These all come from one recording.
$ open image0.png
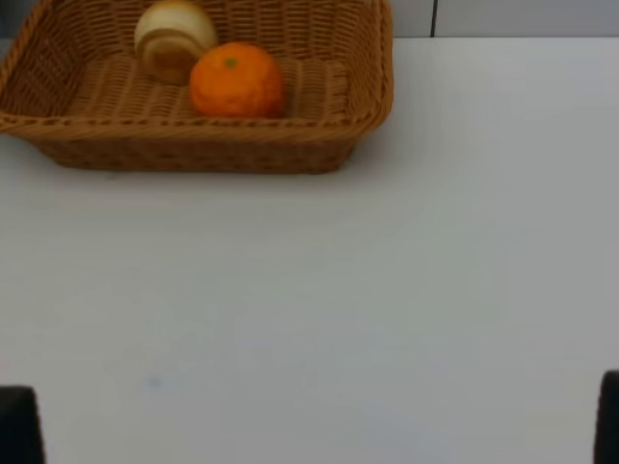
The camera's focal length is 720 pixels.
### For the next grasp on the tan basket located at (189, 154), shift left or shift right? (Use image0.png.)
left

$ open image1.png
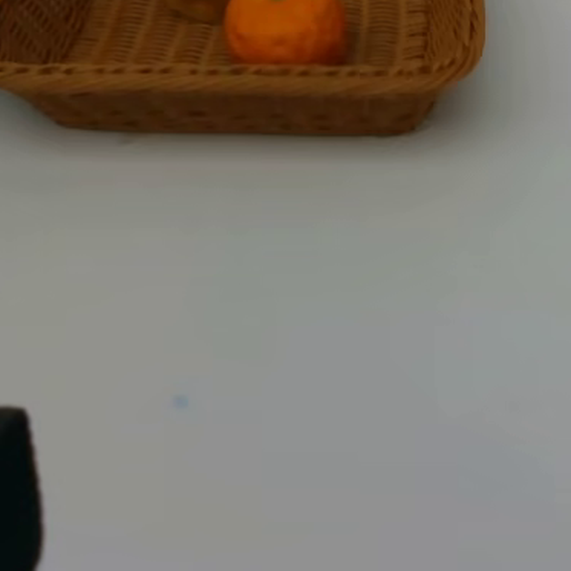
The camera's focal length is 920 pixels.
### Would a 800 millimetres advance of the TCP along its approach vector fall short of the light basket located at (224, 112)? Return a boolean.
false

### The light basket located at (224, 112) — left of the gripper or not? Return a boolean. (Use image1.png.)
true

